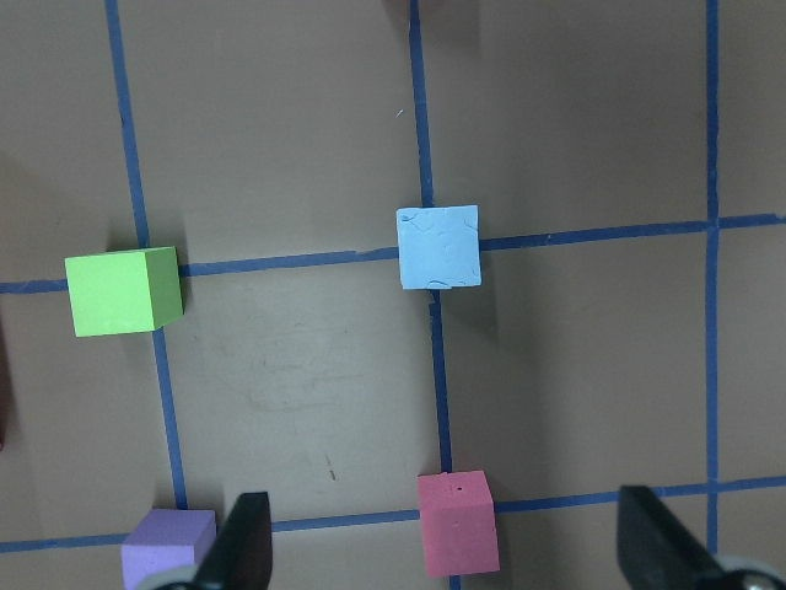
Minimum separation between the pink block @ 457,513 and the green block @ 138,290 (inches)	9.6 inches
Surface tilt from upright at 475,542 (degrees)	89 degrees
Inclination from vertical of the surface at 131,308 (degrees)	89 degrees
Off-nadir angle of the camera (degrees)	8 degrees
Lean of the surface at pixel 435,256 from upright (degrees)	88 degrees
